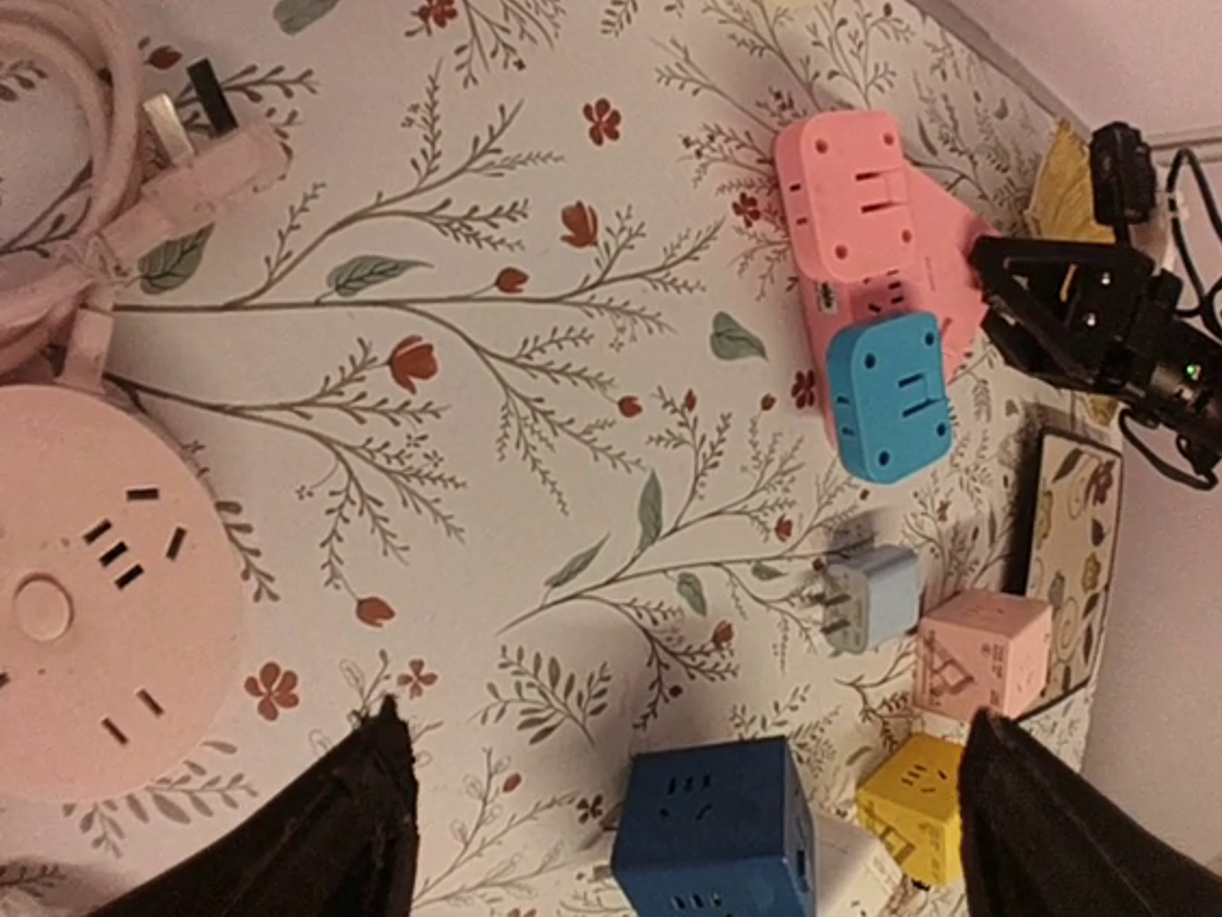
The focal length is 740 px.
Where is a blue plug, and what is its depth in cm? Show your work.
Position in the image: (887, 377)
Edge pixels: (878, 320), (901, 479)
Apparent size = √((901 − 878)² + (479 − 320)²) = 161 px
Actual size ≈ 6.5 cm
Depth = focal length × actual size / apparent size = 740 × 6.5 / 161 = 29.9 cm
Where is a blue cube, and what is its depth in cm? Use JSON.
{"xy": [714, 842], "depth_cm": 20.7}
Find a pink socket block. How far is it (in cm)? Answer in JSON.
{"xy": [987, 641], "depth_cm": 35.0}
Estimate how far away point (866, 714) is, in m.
0.357
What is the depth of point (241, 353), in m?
0.173
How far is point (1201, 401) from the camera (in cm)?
31.6
